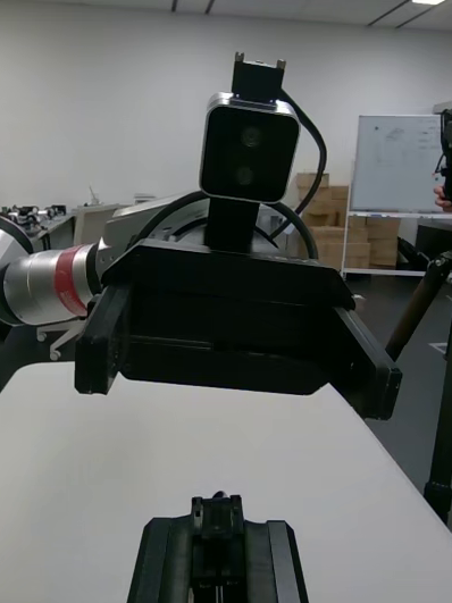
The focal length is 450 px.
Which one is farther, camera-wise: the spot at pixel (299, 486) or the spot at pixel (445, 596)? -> the spot at pixel (299, 486)
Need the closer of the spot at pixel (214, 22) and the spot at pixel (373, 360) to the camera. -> the spot at pixel (373, 360)
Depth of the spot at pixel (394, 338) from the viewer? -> about 110.3 centimeters
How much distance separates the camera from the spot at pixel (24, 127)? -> about 457.9 centimeters
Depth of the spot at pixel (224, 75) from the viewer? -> about 477.2 centimeters
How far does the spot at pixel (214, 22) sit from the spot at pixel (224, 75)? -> about 51.8 centimeters
